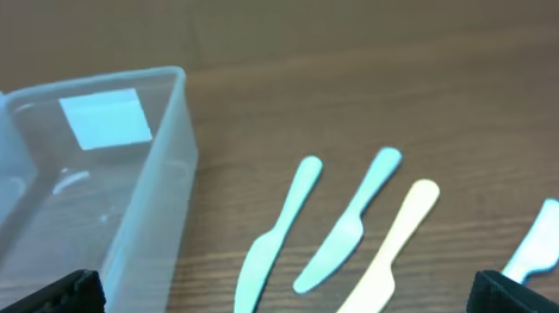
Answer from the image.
If a text caption were centered exactly between the pale blue knife at 343,239 and the white knife at 536,257, on which side of the caption would the white knife at 536,257 be: left or right?
right
Would you disagree or agree that, from the camera's view, the white knife at 536,257 is not on the gripper's right?
disagree
